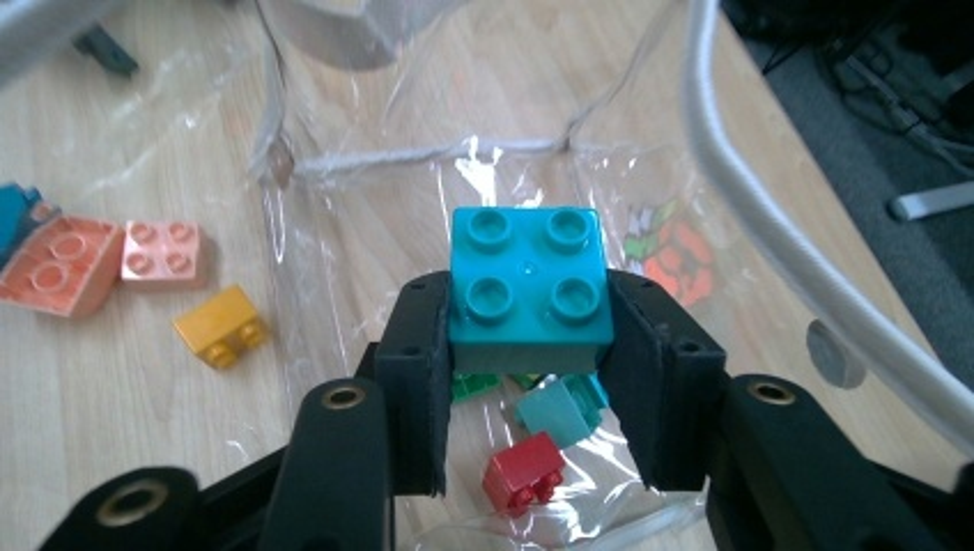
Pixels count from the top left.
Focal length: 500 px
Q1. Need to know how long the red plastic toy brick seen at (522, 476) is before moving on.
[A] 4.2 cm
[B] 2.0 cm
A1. [A] 4.2 cm

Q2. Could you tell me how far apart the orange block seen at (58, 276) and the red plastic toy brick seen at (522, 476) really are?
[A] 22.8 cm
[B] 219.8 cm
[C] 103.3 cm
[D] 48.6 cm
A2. [A] 22.8 cm

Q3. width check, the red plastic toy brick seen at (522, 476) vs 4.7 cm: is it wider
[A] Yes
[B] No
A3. [B] No

